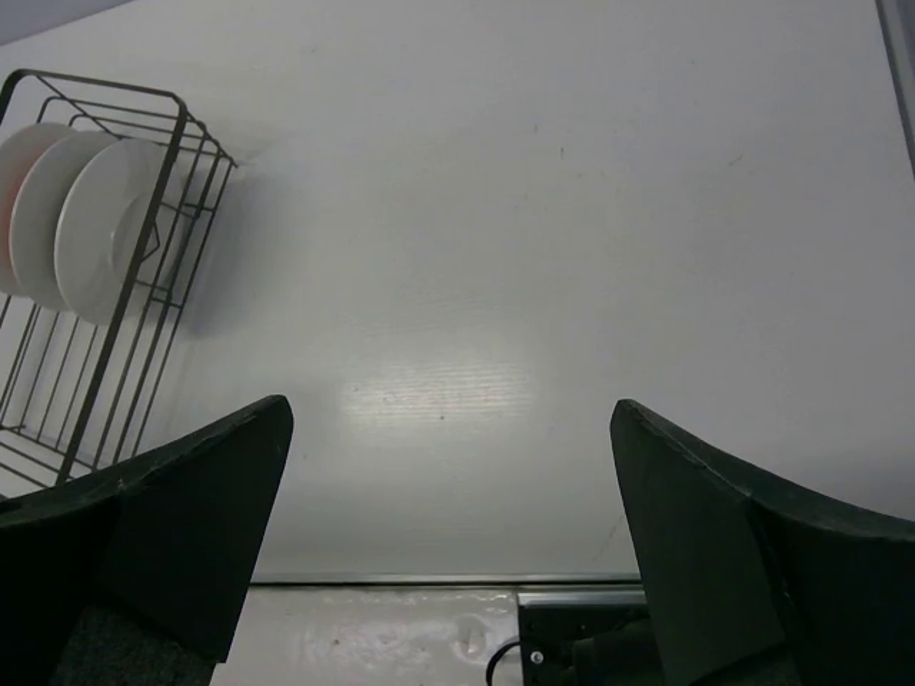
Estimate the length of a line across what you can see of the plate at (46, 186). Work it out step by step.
Actual size ≈ 15.2 cm
Opposite edges: (28, 294), (77, 132)
Size in the image = √((77 - 28)² + (294 - 132)²) = 169 px
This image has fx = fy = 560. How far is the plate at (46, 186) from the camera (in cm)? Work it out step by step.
Distance = focal length × actual size / size in the image = 560 × 15.2 / 169 = 50.4 cm
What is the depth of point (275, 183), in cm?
60.1
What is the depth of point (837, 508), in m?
0.078
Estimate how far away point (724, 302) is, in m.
0.457
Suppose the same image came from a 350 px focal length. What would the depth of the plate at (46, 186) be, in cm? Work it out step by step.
Distance = focal length × actual size / size in the image = 350 × 15.2 / 169 = 31.5 cm
